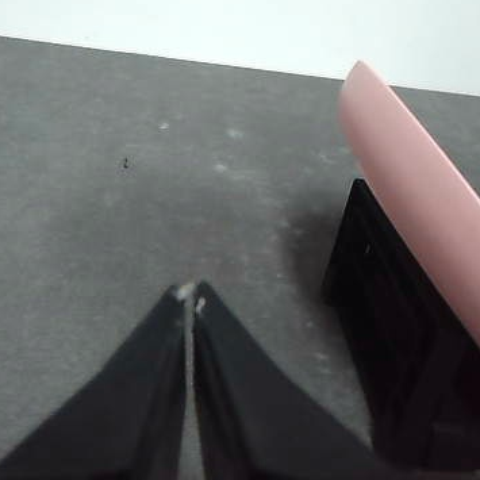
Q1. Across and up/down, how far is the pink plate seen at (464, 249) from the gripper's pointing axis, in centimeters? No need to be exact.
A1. right 9 centimetres; down 3 centimetres

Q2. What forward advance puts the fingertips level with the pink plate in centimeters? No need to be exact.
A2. around 7 centimetres

